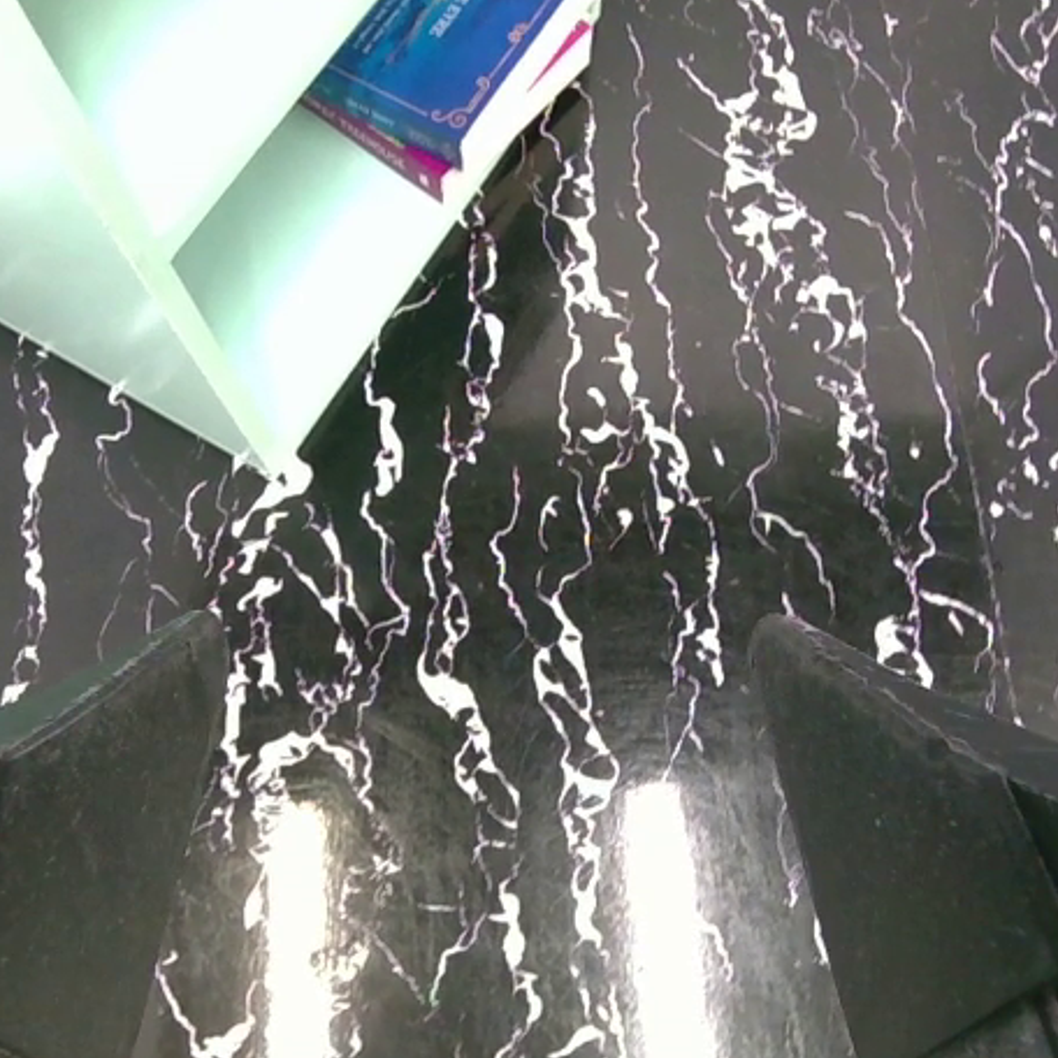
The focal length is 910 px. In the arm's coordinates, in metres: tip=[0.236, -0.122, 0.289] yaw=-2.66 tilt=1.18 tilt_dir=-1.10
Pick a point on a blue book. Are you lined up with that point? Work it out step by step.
Blue book: at (455, 40)
Where the gripper would land if lowered vertically: (491, 758)
Gap right in the image ≈ -0.024 m
Gap up in the image ≈ 0.350 m
Image right, in the arm's axes = (cos(yaw), sin(yaw)) = (cos(-2.66), sin(-2.66)) = (-0.886, -0.463)
Image up, in the arm's axes = (-sin(yaw), cos(yaw)) = (0.463, -0.886)
Move = gap right × image right + gap up × image up = -0.024 × (-0.886, -0.463) + 0.350 × (0.463, -0.886) = (0.183, -0.299) m
Goal = tip + move = (0.236, -0.122) + (0.183, -0.299) = (0.419, -0.421) m
Distance to move = √(0.183² + (-0.299)²) = 0.351 m
Lined up (within 0.02 m)? 0.351 ≥ 0.02, so no
